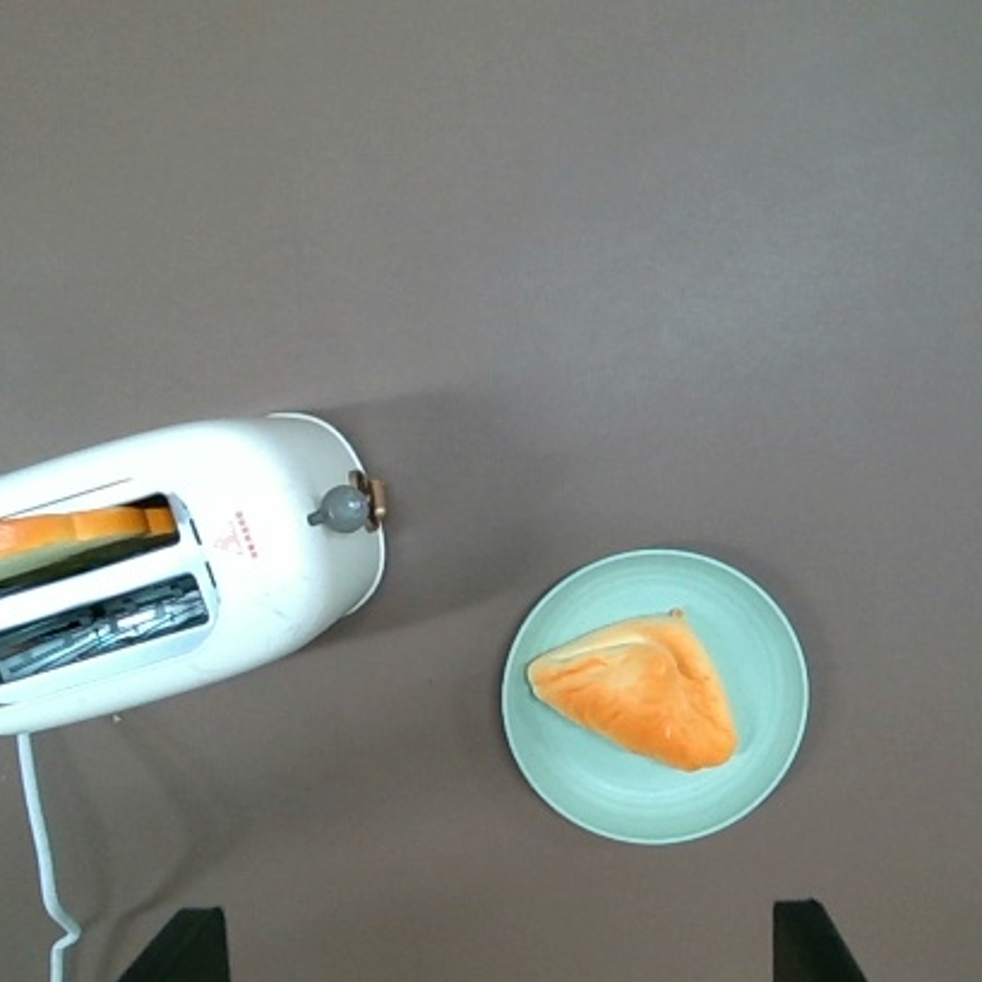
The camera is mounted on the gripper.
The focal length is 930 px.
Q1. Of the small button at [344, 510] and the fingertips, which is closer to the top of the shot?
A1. the small button at [344, 510]

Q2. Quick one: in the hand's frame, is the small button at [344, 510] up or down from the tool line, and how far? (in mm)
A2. up 47

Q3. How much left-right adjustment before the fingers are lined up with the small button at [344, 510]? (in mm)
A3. left 104

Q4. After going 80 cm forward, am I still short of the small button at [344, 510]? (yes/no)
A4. no

